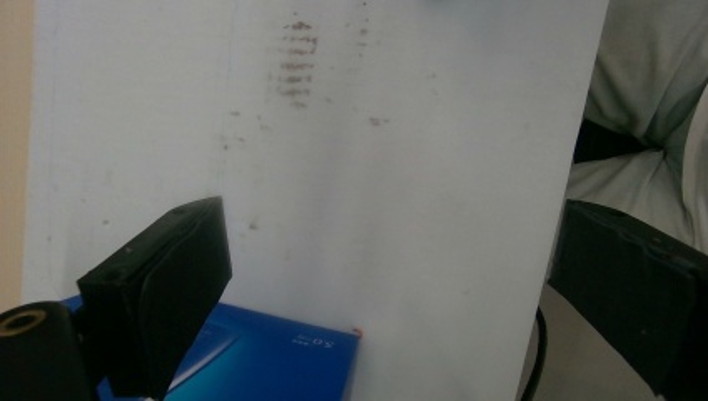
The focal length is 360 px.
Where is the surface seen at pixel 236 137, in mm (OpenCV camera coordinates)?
(-107, -57, 328)

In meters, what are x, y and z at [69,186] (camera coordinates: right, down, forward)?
(-0.285, -0.015, 0.359)

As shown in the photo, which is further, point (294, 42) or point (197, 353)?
point (294, 42)

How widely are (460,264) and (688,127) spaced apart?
32.3 cm

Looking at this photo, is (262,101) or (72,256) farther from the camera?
(72,256)

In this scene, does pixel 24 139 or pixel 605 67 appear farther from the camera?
pixel 605 67

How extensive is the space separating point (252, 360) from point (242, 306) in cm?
7.4

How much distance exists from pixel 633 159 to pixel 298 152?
411 millimetres

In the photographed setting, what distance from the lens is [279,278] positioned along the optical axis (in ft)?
1.099

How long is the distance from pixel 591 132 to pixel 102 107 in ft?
1.931

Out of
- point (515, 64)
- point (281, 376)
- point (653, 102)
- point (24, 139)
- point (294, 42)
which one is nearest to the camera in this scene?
point (281, 376)

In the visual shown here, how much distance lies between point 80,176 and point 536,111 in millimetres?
425

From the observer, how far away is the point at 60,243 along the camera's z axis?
36.7 cm

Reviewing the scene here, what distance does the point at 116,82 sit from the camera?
34.0cm

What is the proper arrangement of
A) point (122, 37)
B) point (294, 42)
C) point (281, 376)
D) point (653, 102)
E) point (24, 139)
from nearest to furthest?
1. point (281, 376)
2. point (294, 42)
3. point (122, 37)
4. point (24, 139)
5. point (653, 102)

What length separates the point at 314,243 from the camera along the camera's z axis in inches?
12.87

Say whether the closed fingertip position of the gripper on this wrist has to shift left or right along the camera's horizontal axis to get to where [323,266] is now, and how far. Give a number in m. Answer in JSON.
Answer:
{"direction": "left", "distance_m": 0.038}

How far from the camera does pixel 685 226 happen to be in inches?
15.03

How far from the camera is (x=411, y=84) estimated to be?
11.86 inches

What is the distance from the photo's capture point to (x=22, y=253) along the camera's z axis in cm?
37.7

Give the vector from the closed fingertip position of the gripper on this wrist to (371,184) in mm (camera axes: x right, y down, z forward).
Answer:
(5, -22, 201)

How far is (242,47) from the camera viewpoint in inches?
12.55

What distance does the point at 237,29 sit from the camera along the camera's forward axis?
1.043 feet

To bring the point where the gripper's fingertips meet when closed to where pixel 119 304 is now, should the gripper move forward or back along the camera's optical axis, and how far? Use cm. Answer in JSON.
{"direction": "back", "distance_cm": 5.2}

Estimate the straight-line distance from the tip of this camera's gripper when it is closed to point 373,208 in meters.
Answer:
0.203

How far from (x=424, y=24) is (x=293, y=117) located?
13.4 centimetres

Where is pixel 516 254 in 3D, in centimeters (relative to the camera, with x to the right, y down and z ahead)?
(13.6, 4.5, 30.3)
